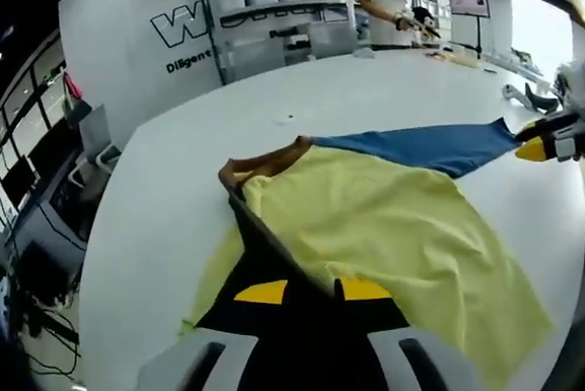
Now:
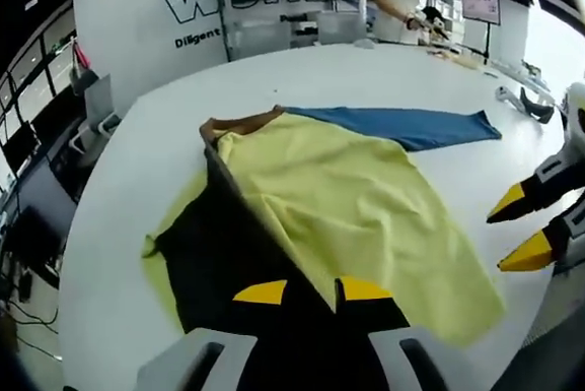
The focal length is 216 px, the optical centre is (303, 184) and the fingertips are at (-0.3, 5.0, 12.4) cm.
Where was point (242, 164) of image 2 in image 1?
[281, 216]
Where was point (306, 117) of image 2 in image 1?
[338, 149]
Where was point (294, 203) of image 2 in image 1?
[362, 267]
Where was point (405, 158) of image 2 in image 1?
[454, 190]
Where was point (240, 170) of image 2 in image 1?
[281, 225]
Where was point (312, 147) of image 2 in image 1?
[358, 188]
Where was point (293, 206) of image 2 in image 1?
[362, 271]
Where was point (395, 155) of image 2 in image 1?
[445, 187]
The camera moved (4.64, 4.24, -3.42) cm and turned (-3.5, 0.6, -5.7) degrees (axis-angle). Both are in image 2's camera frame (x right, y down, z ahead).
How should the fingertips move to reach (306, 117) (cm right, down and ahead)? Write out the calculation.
In image 1: (338, 149)
Lens distortion: small
With the camera's turn undone = (338, 149) rotated by (3.5, -0.6, 5.7) degrees = (340, 139)
Shift in x = 340 - 306 = 34 px
Pixels from centre = 340 - 303 = 37 px
Depth = (focal length · move right - pixels from centre · move ahead) / shift = (216 · 4.64 - 37 · (-3.42)) / 34 = (1002.24 - (-126.54)) / 34 = 1128.78 / 34 = 33.2 cm
Right of the camera ≈ 0.5 cm
Down from the camera ≈ -10.7 cm
Offset = (right, down, depth) - fingertips = (0.5, -10.7, 33.2) - (-0.3, 5.0, 12.4) = (0.8, -15.7, 20.8) cm
Would the fingertips close on that exact spot? no
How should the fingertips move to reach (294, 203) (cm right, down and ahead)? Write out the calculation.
In image 1: (362, 267)
Lens distortion: small
With the camera's turn undone = (362, 267) rotated by (3.5, -0.6, 5.7) degrees = (351, 257)
Shift in x = 351 - 294 = 57 px
Pixels from centre = 351 - 303 = 48 px
Depth = (focal length · move right - pixels from centre · move ahead) / shift = (216 · 4.64 - 48 · (-3.42)) / 57 = (1002.24 - (-164.16)) / 57 = 1166.4 / 57 = 20.5 cm
Right of the camera = (x - centre x) · depth / focal length = (294 - 303) · 20.5 / 216 = -0.9 cm
Down from the camera = (y - centre y) · depth / focal length = (203 - 184) · 20.5 / 216 = 1.8 cm
Offset = (right, down, depth) - fingertips = (-0.9, 1.8, 20.5) - (-0.3, 5.0, 12.4) = (-0.6, -3.2, 8.1) cm
Would the fingertips close on that exact spot? no
